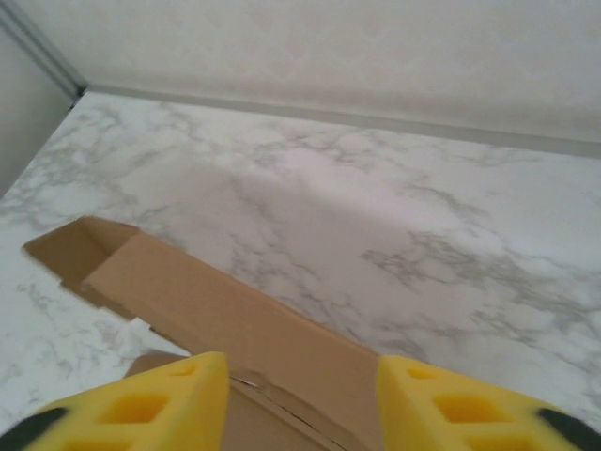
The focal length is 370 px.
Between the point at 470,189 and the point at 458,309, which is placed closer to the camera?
the point at 458,309

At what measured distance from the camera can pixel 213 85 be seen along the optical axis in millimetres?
549

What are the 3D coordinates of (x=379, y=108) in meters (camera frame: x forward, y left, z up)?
(0.468, -0.101, 0.152)

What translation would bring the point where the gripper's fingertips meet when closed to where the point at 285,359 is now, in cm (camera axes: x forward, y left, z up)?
(10.3, 0.9, -3.3)

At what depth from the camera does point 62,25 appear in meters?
0.553

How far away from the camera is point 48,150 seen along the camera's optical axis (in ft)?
1.928

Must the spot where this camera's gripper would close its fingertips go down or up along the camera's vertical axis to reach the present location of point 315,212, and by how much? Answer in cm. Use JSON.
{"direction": "up", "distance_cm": 5.4}

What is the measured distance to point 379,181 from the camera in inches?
16.64

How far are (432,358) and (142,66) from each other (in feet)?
1.868

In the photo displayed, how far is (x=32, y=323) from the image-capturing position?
17.22 inches

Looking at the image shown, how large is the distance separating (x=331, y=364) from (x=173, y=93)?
0.530 metres

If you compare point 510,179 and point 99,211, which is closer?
point 510,179

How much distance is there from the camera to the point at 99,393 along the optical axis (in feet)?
0.225

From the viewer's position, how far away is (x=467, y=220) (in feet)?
1.239

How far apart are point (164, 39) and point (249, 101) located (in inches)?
5.37

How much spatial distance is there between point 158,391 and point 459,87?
0.430 meters

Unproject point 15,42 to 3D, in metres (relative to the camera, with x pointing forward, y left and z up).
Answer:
(0.585, 0.454, 0.296)

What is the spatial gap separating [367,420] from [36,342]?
42.1cm

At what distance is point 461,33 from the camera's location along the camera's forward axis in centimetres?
34.6

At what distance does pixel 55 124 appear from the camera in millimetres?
656

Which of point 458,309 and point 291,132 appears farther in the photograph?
point 291,132

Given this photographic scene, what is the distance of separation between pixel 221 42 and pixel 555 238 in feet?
1.437

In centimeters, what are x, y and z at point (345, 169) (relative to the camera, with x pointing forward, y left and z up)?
(44.1, -5.3, 7.0)

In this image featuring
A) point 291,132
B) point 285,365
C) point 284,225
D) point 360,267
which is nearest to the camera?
point 285,365

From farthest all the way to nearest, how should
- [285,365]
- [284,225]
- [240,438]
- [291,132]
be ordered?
[291,132], [284,225], [240,438], [285,365]

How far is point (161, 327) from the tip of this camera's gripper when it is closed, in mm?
144

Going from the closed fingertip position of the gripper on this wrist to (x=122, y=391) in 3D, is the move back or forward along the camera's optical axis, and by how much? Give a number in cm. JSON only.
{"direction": "back", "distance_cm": 2.3}
